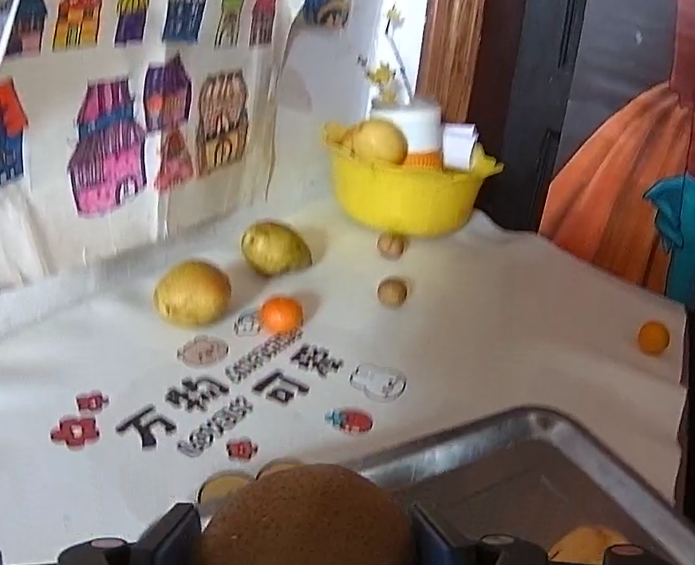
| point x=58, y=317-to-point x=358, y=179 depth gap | 21.2 cm |
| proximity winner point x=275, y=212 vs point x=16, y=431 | Point x=16, y=431 |
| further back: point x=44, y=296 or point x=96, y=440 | Point x=44, y=296 |
